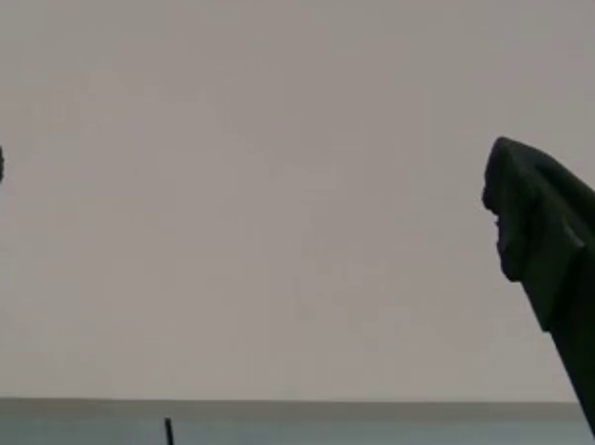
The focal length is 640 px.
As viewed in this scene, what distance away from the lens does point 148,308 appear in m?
0.350

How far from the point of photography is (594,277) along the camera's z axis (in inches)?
3.91

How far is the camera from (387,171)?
441 mm

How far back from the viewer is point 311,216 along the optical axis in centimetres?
40.7

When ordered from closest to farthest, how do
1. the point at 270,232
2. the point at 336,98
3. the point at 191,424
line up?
the point at 191,424, the point at 270,232, the point at 336,98

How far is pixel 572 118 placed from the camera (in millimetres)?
497

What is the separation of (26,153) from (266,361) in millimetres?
225

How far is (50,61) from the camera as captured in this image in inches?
19.65

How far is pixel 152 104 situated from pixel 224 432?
0.826 feet

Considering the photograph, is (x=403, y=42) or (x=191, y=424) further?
(x=403, y=42)

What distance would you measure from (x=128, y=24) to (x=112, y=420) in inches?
14.40

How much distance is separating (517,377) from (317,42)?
1.048 ft

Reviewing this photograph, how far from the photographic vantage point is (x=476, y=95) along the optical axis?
510 mm

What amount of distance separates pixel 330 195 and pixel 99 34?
0.872 ft

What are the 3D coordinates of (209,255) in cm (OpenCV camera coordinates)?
(-5.3, 2.0, 37.8)

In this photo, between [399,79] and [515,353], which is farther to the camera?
[399,79]

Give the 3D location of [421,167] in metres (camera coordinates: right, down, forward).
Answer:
(0.081, -0.037, 0.445)

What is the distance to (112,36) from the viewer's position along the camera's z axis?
20.87 inches

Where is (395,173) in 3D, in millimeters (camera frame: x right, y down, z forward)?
(64, -33, 440)

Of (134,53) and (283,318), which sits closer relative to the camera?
(283,318)

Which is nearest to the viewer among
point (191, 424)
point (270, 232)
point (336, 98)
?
point (191, 424)

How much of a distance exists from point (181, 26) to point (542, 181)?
487 mm

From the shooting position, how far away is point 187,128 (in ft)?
1.495
